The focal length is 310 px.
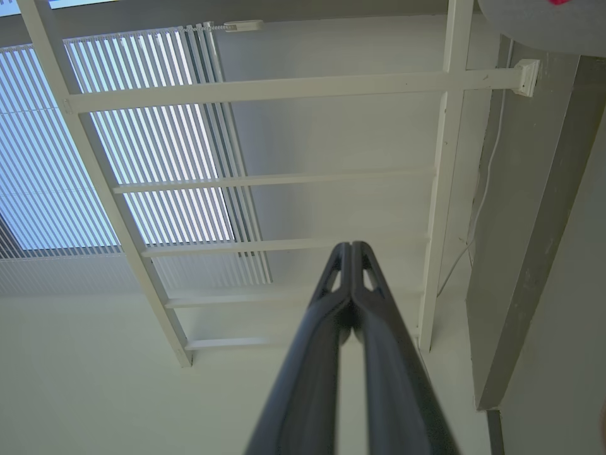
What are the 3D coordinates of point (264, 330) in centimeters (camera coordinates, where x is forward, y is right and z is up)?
(112.1, -13.6, -36.6)

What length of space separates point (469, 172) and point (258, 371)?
3.057ft

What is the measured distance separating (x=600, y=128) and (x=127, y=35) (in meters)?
0.986

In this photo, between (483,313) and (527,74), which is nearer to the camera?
(527,74)

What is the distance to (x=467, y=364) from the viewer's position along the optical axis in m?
1.006

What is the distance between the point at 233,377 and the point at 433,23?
1162 mm

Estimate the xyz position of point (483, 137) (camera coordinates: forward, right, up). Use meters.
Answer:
(0.758, 0.474, 0.238)

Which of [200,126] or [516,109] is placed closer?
[516,109]

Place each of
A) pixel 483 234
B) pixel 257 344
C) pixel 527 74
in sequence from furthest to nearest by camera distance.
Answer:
pixel 257 344, pixel 483 234, pixel 527 74

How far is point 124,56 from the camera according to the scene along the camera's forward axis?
29.83 inches

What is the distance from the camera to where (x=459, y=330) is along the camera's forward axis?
1.058 meters

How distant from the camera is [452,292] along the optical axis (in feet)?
3.617

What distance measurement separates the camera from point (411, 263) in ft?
3.109

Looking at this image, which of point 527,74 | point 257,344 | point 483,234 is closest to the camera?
point 527,74

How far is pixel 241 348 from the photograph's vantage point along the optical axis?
3.672 feet

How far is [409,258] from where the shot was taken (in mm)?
940

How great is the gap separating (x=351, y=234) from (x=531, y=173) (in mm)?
526

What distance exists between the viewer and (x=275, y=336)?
1.106m

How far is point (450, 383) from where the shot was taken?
3.332 feet

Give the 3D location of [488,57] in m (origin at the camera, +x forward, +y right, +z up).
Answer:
(0.625, 0.408, 0.377)

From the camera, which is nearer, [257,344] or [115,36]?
[115,36]

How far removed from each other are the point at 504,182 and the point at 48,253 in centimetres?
149.8

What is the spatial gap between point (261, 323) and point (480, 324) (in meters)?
0.727
